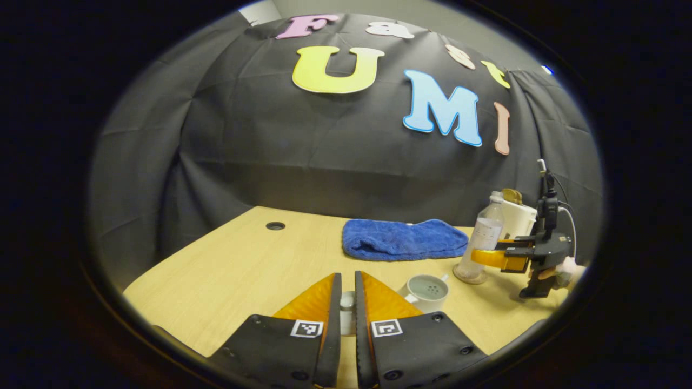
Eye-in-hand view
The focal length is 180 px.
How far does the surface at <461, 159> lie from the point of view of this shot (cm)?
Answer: Depth: 57.2 centimeters.
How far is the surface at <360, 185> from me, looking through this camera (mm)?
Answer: About 599 millimeters.
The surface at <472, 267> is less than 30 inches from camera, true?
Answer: Yes.
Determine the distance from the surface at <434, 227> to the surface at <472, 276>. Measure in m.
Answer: About 0.260 meters apart.
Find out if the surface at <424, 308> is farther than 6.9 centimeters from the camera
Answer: Yes.
